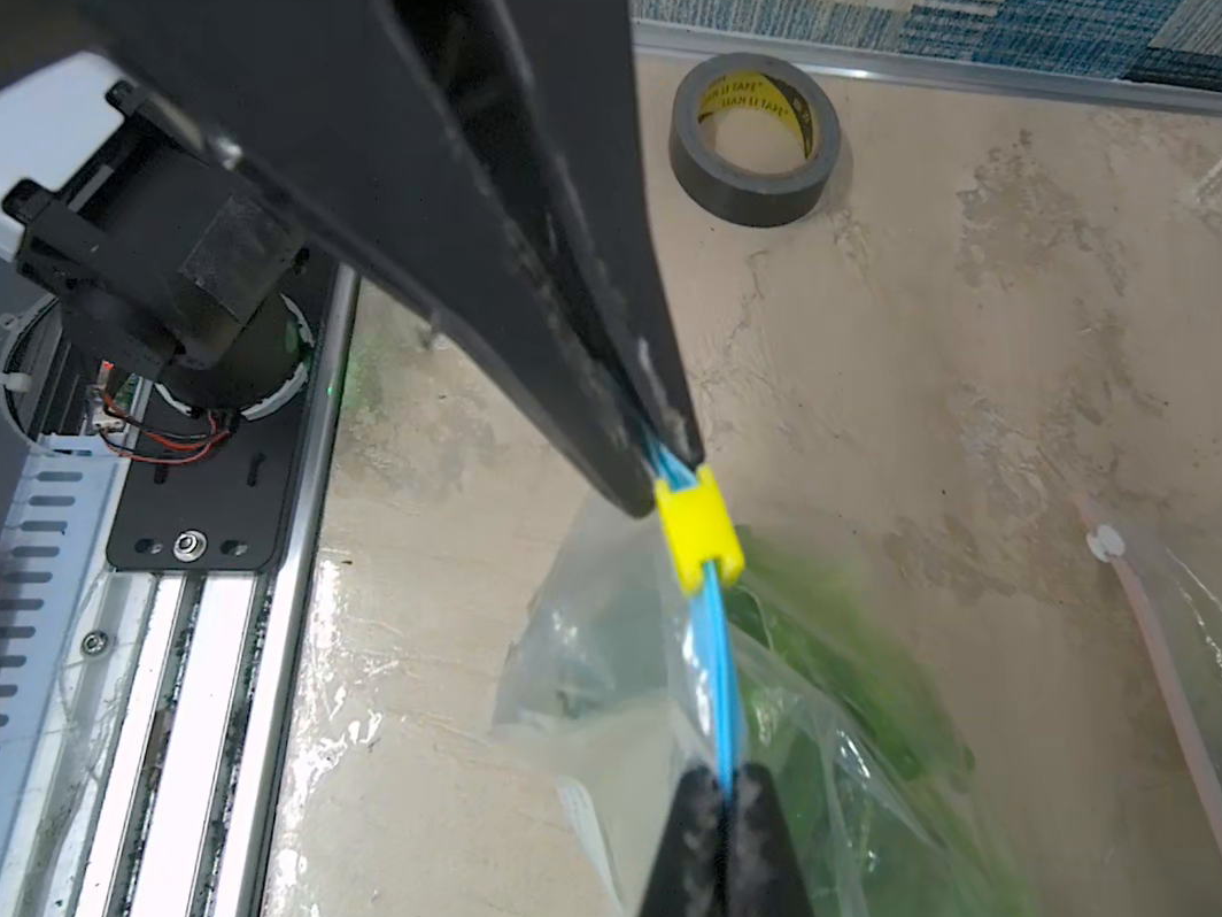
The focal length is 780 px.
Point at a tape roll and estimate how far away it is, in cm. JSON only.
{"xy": [744, 78], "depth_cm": 50.4}
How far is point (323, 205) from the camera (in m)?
0.076
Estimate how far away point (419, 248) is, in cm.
8.4
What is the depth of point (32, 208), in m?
0.248
